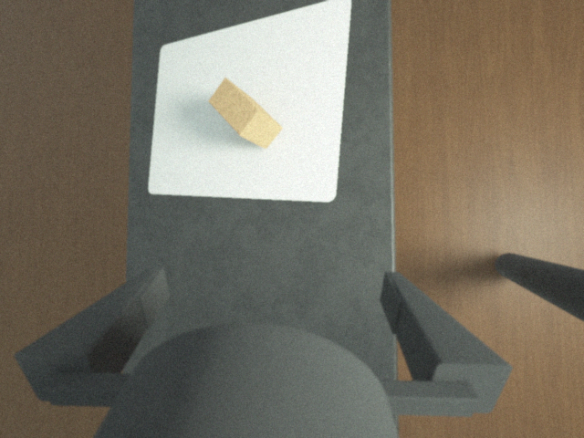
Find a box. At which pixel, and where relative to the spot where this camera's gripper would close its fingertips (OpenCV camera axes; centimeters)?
(245,114), offset (-5.5, -17.2, 25.1)

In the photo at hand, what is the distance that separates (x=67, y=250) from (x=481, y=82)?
277.6 cm

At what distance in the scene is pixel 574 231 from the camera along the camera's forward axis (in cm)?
94.3

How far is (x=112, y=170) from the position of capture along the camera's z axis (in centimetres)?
199.5

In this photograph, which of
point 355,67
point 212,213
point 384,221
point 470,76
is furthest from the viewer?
point 470,76

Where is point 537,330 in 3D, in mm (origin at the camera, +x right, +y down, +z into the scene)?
(836, 381, 973)

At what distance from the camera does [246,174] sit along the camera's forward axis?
1.533ft

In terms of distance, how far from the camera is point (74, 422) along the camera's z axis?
2053 mm

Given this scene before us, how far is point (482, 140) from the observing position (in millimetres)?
1065

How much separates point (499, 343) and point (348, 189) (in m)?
1.029

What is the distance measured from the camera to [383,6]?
38.5 centimetres

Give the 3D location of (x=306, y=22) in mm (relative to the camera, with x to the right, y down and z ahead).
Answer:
(22, -299, 433)

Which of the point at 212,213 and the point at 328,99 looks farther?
the point at 212,213

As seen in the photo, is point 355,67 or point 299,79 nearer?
point 355,67

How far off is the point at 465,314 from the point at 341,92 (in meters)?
1.026

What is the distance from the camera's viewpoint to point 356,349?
380 mm

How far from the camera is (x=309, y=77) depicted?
1.400 feet

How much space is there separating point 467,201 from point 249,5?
990 mm
